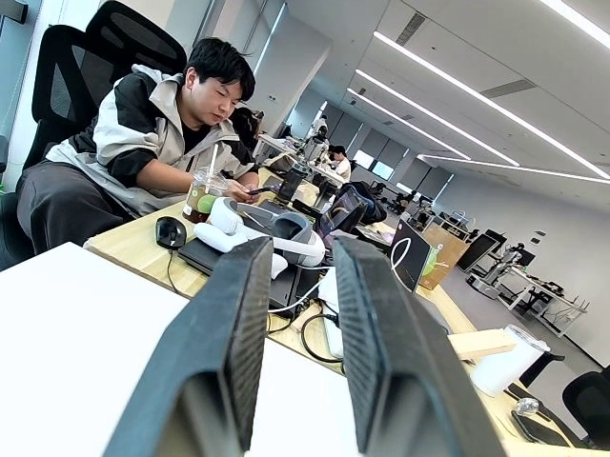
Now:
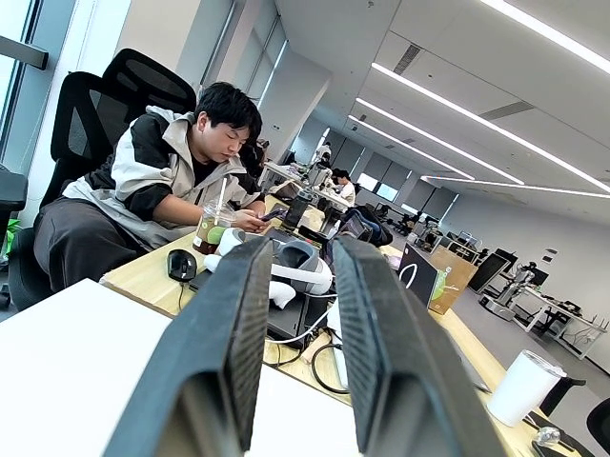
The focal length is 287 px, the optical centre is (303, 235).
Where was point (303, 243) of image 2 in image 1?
[296, 215]
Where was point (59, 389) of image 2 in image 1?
[40, 351]
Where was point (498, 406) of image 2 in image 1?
[481, 377]
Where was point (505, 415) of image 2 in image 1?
[488, 386]
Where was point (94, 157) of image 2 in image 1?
[79, 119]
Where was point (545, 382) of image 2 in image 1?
[528, 356]
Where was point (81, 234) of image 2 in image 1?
[63, 198]
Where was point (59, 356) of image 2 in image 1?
[40, 318]
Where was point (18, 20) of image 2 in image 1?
out of view
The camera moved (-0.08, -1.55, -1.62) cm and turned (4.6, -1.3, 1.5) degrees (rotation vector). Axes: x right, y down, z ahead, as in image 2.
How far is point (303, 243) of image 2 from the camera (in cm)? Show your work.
In image 1: (296, 215)
Lens distortion: small
With the camera's turn undone = (296, 215) rotated by (-4.6, 1.3, -1.5) degrees = (302, 238)
Parallax in y = 238 - 243 = -5 px, too small to triangulate
Depth by eye: about 85.8 cm
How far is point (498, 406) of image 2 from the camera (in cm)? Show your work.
In image 1: (481, 377)
Lens distortion: small
With the camera's turn undone = (481, 377) rotated by (-4.6, 1.3, -1.5) degrees = (503, 404)
Parallax in x = 503 - 498 = 5 px, too small to triangulate
Depth by eye: about 72.1 cm
